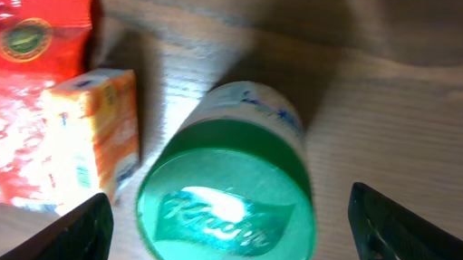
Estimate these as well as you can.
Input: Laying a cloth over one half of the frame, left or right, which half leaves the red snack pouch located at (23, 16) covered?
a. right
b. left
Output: b
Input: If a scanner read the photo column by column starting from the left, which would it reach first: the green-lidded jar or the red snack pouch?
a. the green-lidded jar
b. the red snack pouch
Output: b
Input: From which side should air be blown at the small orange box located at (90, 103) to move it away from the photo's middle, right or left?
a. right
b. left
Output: a
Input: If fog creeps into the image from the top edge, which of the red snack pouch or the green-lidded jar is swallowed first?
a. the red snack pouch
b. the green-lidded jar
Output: a
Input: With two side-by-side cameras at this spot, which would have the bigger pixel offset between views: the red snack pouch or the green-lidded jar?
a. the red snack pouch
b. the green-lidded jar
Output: b
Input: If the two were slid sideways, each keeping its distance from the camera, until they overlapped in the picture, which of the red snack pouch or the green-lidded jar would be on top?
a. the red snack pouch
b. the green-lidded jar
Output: b
